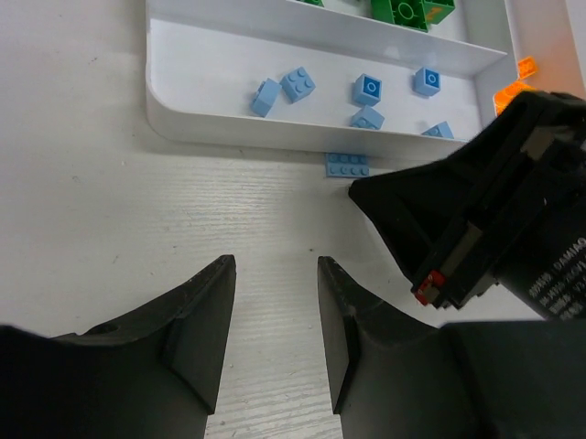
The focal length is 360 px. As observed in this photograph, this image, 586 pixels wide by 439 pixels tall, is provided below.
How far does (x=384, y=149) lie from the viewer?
237 mm

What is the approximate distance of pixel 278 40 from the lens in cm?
23.4

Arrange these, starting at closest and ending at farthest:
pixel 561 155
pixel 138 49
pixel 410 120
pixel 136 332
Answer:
pixel 136 332 → pixel 561 155 → pixel 138 49 → pixel 410 120

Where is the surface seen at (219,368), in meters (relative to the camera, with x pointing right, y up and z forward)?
(-0.025, -0.048, 0.118)

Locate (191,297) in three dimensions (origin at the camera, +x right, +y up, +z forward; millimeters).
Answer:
(-28, -20, 97)

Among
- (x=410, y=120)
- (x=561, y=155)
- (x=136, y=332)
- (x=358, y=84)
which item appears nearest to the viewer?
(x=136, y=332)

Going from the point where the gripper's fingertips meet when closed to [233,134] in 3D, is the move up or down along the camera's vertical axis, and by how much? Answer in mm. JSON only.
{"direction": "up", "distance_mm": 66}

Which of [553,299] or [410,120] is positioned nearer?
[553,299]

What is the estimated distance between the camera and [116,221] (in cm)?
18.3

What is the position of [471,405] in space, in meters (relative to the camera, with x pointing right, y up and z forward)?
(0.016, -0.017, 0.033)

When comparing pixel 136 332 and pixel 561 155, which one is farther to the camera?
pixel 561 155

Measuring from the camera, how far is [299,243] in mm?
220

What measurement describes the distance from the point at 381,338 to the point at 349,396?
0.023m

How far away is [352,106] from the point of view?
248 mm

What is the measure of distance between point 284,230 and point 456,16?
0.250m

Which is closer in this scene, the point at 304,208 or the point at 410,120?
the point at 304,208

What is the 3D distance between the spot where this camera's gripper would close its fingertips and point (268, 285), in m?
0.062

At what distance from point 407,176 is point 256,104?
0.097 m

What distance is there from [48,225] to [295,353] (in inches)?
5.70

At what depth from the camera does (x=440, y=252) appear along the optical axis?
0.160m

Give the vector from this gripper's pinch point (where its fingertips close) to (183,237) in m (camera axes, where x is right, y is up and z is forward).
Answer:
(-0.055, 0.009, 0.045)

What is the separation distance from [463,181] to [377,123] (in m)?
0.086

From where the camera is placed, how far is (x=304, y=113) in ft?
0.765

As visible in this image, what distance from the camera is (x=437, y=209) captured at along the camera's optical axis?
18.2 centimetres

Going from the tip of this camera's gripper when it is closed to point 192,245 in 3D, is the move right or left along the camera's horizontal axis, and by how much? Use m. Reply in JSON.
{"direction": "left", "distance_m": 0.050}

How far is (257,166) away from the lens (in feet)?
0.713
